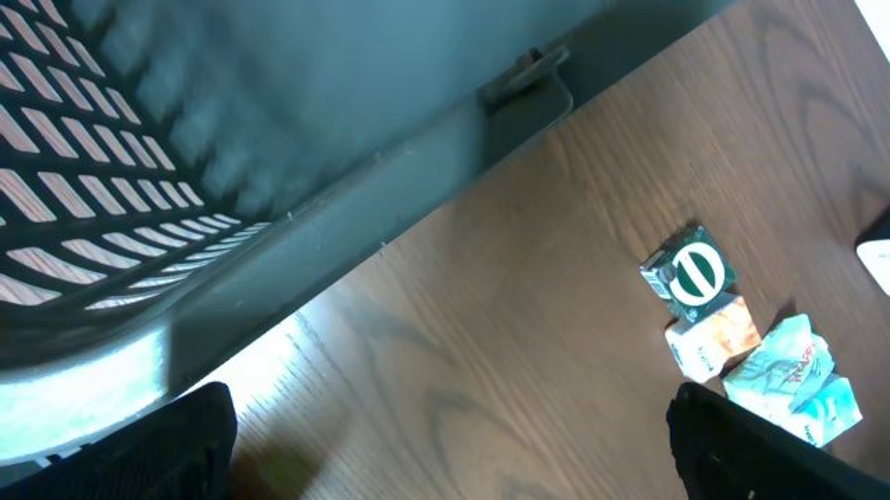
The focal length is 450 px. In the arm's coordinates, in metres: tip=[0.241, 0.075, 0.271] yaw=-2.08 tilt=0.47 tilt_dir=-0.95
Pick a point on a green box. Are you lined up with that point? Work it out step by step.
Green box: at (687, 271)
Going straight down, the gripper lands at: (373, 280)
Offset right in the picture ≈ 0.273 m
Offset up in the picture ≈ 0.008 m
Picture right, in the arm's axes = (cos(yaw), sin(yaw)) = (cos(-2.08), sin(-2.08)) = (-0.487, -0.873)
Picture up, in the arm's axes = (-sin(yaw), cos(yaw)) = (0.873, -0.487)
Move = offset right × picture right + offset up × picture up = 0.273 × (-0.487, -0.873) + 0.008 × (0.873, -0.487) = (-0.126, -0.242) m
Target = tip + move = (0.241, 0.075) + (-0.126, -0.242) = (0.115, -0.167) m
Distance to move = √((-0.126)² + (-0.242)²) = 0.273 m
Lined up (within 0.02 m)? 0.273 ≥ 0.02, so no
